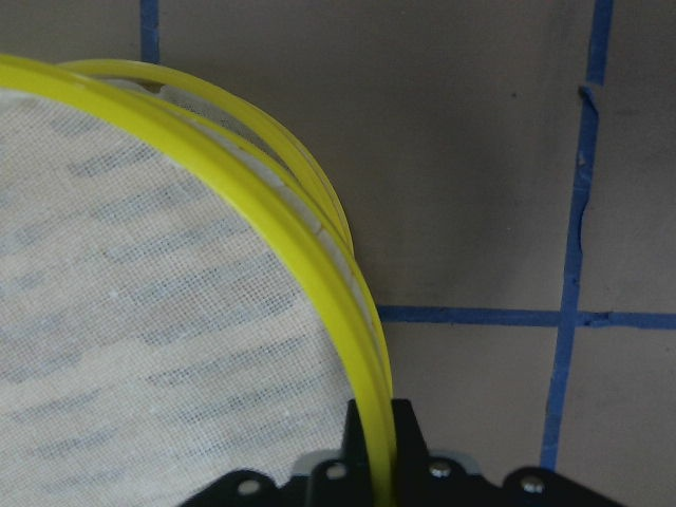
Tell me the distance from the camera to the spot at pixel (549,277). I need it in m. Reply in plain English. Estimated at 0.283 m.
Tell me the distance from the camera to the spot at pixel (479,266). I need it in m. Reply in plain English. Estimated at 0.282 m.
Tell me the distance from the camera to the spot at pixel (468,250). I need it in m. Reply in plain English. Estimated at 0.281 m.
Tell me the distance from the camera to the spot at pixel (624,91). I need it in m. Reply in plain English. Estimated at 0.264 m.
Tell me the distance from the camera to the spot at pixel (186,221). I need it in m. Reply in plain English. Estimated at 0.144 m.
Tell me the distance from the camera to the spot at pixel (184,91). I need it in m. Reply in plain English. Estimated at 0.221 m.
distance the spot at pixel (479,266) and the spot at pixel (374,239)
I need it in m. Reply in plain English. About 0.062 m.
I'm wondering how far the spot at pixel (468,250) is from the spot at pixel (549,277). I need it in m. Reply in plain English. The distance is about 0.050 m.
